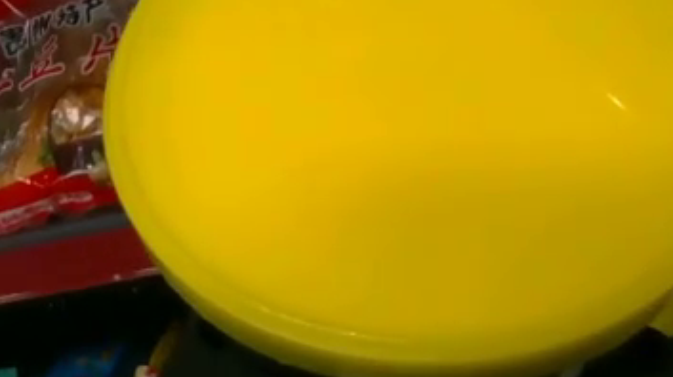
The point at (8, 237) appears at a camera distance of 50.6cm.
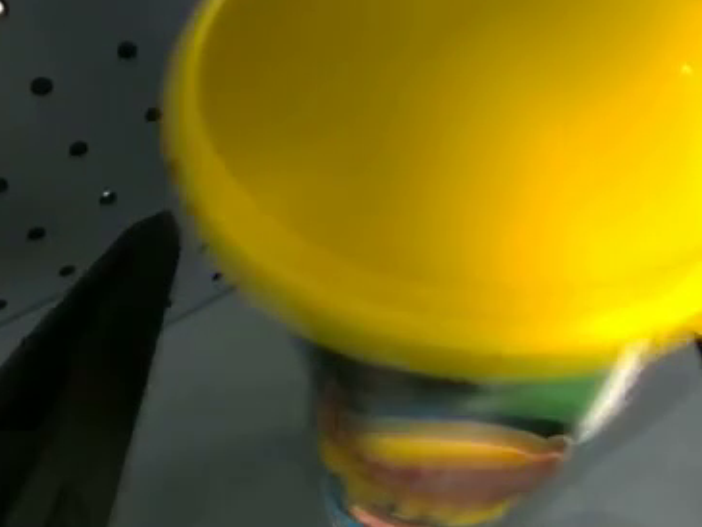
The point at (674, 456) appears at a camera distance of 24.3cm.
